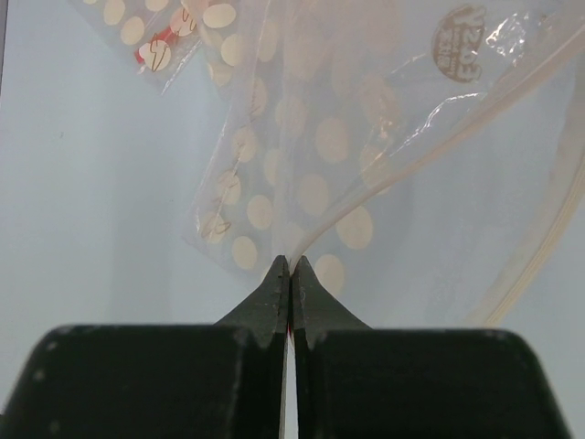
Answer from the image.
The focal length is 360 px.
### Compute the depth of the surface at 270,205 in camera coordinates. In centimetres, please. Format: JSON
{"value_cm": 29.9}

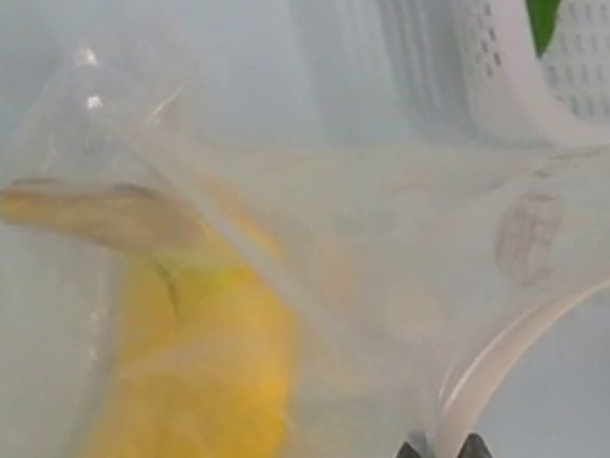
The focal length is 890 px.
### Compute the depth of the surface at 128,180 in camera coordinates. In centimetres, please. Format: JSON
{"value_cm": 36.5}

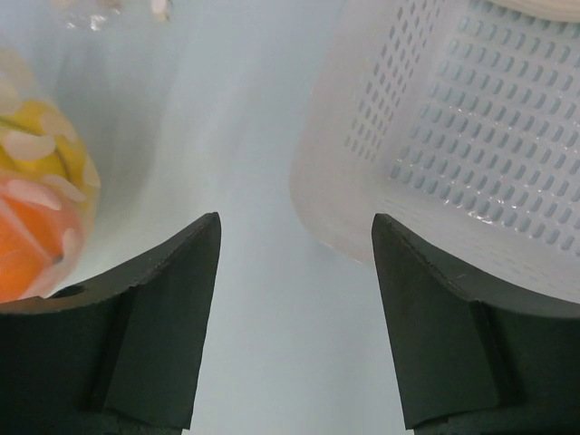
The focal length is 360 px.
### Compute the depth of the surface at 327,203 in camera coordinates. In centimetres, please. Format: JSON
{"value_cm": 18.9}

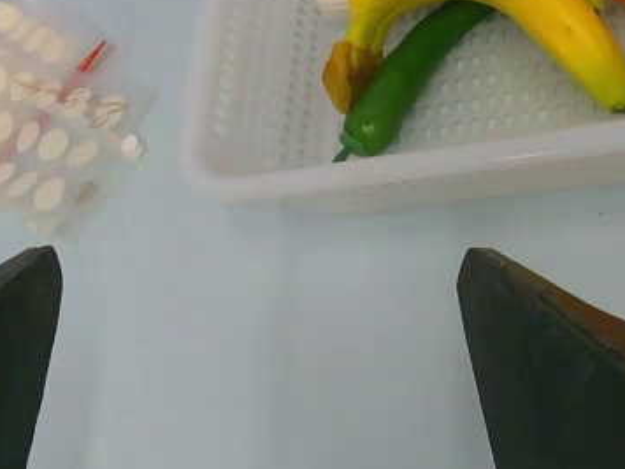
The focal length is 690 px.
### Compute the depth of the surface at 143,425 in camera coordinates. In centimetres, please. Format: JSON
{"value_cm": 43.3}

